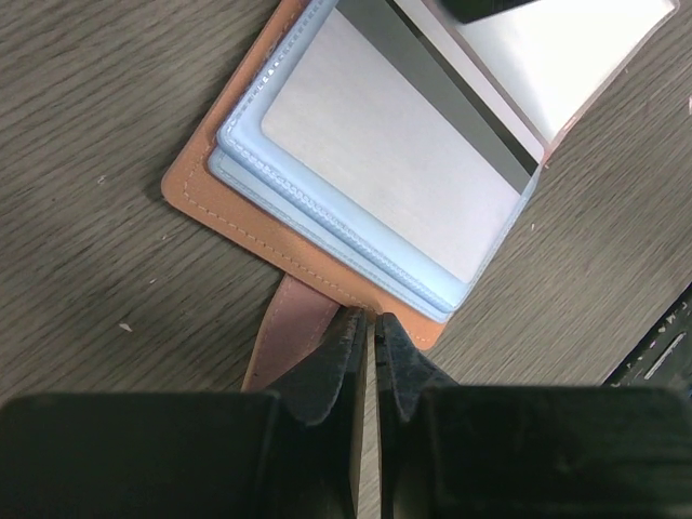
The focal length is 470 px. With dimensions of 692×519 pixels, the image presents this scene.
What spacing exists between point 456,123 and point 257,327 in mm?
84

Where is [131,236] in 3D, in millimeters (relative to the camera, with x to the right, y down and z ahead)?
(-52, -6, 117)

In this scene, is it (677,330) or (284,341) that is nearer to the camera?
(284,341)

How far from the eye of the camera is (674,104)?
0.202m

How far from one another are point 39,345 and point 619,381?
9.85 inches

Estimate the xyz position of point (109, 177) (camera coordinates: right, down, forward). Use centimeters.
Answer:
(-5.5, -1.9, 11.2)

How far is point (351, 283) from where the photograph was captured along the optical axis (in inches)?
5.59

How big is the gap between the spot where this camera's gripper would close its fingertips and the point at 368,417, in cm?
3.9

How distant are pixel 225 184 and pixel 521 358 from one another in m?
0.144

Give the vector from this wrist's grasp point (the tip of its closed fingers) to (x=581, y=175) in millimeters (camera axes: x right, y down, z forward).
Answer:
(89, -53, 36)

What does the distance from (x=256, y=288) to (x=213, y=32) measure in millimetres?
66

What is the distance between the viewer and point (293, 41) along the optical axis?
11.3cm

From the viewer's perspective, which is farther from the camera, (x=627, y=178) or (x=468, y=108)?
(x=627, y=178)

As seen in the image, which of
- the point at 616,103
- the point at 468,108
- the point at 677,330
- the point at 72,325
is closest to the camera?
the point at 72,325

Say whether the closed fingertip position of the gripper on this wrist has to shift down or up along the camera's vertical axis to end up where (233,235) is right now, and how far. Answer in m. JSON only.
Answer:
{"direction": "up", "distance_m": 0.025}

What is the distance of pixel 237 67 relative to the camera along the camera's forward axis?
0.118m

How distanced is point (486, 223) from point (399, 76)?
0.178ft

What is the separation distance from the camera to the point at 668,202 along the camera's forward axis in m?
0.218

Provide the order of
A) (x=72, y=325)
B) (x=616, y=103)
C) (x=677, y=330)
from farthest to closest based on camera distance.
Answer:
(x=677, y=330) → (x=616, y=103) → (x=72, y=325)

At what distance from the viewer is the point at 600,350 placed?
8.67 inches

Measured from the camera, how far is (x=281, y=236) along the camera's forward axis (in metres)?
0.128

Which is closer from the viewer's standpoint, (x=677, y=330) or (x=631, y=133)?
(x=631, y=133)

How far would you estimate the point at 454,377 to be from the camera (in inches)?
7.03

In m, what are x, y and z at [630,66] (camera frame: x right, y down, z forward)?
(0.117, -0.079, 0.183)

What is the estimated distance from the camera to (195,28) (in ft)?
0.368

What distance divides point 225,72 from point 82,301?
0.214 ft

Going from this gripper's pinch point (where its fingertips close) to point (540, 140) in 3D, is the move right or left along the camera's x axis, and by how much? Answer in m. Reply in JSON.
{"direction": "right", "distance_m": 0.057}
